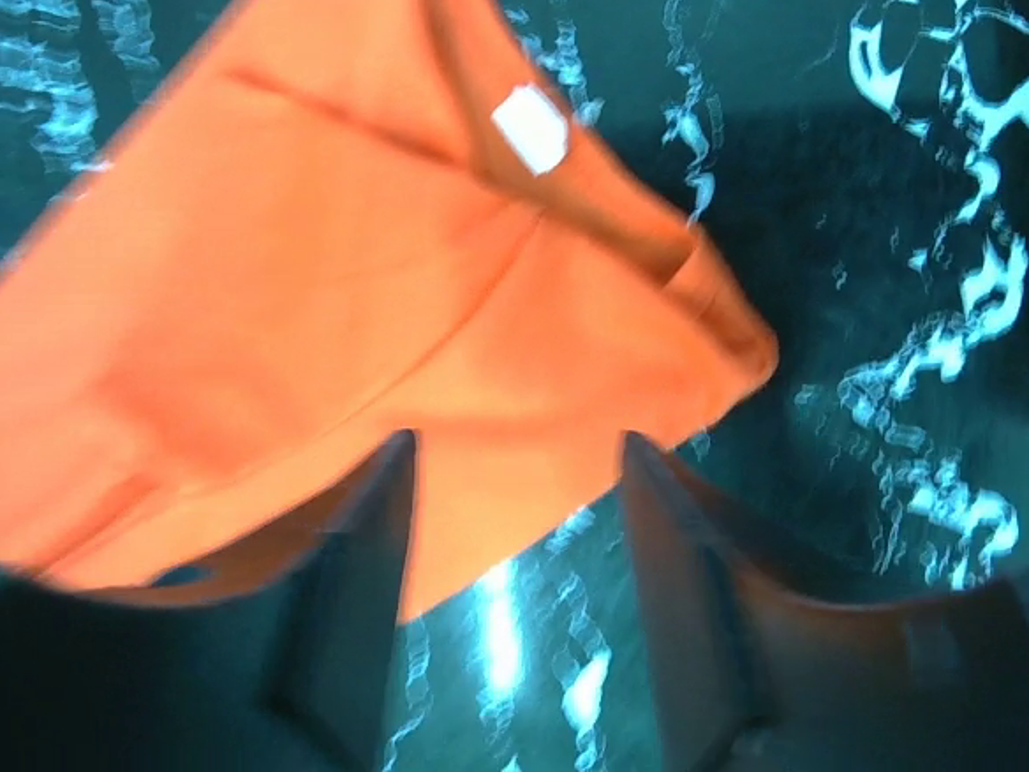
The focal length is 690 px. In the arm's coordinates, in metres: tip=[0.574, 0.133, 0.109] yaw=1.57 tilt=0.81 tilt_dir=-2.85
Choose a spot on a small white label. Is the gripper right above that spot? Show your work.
Small white label: pixel (527, 118)
Where the gripper would land: (590, 391)
Gap right in the image ≈ -0.023 m
Gap up in the image ≈ 0.089 m
Image right, in the arm's axes = (cos(yaw), sin(yaw)) = (cos(1.57), sin(1.57)) = (0.001, 1.000)
Image up, in the arm's axes = (-sin(yaw), cos(yaw)) = (-1.000, 0.001)
Move = gap right × image right + gap up × image up = -0.023 × (0.001, 1.000) + 0.089 × (-1.000, 0.001) = (-0.089, -0.023) m
Target = tip + move = (0.574, 0.133) + (-0.089, -0.023) = (0.485, 0.110) m
Distance to move = √((-0.089)² + (-0.023)²) = 0.092 m
Lined up (within 0.02 m)? 0.092 ≥ 0.02, so no
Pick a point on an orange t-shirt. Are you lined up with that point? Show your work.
Orange t-shirt: pixel (316, 256)
Where the gripper would land: (590, 391)
Gap right in the image ≈ -0.104 m
Gap up in the image ≈ 0.045 m
Image right, in the arm's axes = (cos(yaw), sin(yaw)) = (cos(1.57), sin(1.57)) = (0.001, 1.000)
Image up, in the arm's axes = (-sin(yaw), cos(yaw)) = (-1.000, 0.001)
Move = gap right × image right + gap up × image up = -0.104 × (0.001, 1.000) + 0.045 × (-1.000, 0.001) = (-0.045, -0.104) m
Target = tip + move = (0.574, 0.133) + (-0.045, -0.104) = (0.529, 0.029) m
Distance to move = √((-0.045)² + (-0.104)²) = 0.113 m
Lined up (within 0.02 m)? 0.113 ≥ 0.02, so no
